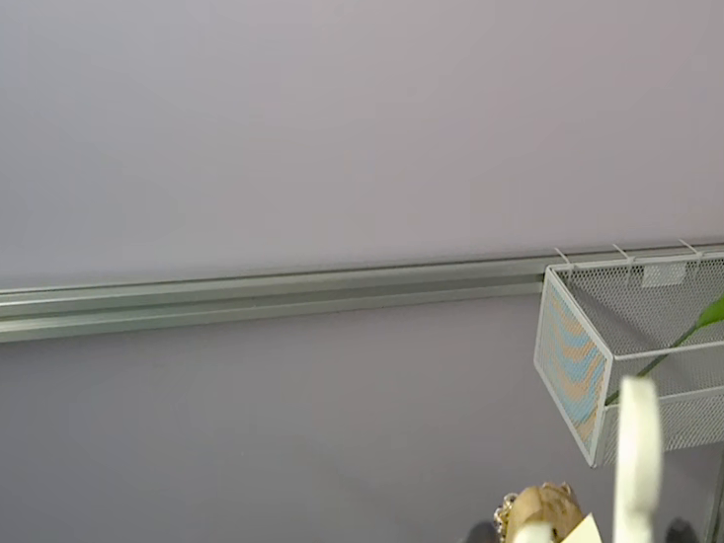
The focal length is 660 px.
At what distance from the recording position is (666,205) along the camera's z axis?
0.644 meters

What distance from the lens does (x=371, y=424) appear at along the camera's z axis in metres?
0.677

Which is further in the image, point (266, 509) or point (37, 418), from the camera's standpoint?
point (266, 509)

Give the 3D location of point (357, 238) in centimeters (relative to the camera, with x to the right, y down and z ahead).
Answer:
(0.2, -2.9, 61.9)

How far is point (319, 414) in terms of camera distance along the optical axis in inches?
26.20

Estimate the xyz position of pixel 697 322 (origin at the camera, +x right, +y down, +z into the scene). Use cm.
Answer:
(34.2, 5.3, 62.8)

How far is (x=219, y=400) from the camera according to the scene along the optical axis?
64.8 cm

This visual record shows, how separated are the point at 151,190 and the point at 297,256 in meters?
0.119

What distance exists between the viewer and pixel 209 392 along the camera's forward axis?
0.644 metres

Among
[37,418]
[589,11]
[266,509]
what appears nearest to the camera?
[589,11]

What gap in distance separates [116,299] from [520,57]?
14.46 inches

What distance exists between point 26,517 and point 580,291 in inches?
19.37

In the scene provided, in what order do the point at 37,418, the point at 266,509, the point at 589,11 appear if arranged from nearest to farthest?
the point at 589,11
the point at 37,418
the point at 266,509

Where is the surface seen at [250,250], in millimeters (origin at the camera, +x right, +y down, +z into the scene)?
(-83, -20, 613)

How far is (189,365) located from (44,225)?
146 millimetres

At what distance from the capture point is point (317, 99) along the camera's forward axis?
57.0cm

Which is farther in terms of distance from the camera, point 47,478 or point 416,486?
point 416,486

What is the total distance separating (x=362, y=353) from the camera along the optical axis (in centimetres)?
65.0

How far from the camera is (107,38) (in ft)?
1.777

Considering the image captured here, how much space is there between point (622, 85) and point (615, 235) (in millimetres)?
147

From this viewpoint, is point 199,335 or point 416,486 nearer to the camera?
point 199,335

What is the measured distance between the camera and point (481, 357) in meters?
0.667
